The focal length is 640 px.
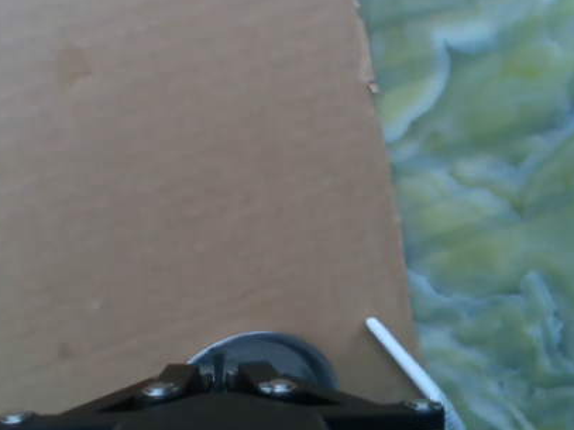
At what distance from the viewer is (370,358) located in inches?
11.42

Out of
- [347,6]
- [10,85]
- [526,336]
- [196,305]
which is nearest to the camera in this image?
[10,85]

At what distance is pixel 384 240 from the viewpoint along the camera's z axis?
0.886 feet

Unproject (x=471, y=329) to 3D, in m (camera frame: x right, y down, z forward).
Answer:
(0.086, 0.053, 0.310)

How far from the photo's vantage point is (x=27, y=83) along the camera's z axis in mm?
202

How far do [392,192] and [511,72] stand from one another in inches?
2.64

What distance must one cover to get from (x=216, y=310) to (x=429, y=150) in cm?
10.9

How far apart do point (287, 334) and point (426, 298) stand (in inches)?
2.69

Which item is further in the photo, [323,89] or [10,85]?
[323,89]

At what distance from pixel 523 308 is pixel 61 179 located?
0.220 metres

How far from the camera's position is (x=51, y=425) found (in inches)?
4.40

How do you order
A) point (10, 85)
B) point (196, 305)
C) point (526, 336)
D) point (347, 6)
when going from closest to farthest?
1. point (10, 85)
2. point (347, 6)
3. point (196, 305)
4. point (526, 336)

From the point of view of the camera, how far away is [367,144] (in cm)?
25.1

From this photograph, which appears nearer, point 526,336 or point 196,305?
point 196,305

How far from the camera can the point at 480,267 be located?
11.72 inches

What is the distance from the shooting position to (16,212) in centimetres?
21.7

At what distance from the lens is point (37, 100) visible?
205mm

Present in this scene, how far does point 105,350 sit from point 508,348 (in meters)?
0.192

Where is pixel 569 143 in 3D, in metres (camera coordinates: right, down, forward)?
(0.121, -0.031, 0.287)

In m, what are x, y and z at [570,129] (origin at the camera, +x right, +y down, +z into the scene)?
(0.120, -0.037, 0.284)

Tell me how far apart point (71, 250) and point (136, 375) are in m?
0.062

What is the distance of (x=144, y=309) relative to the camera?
9.71 inches

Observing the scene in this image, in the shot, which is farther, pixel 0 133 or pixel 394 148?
pixel 394 148
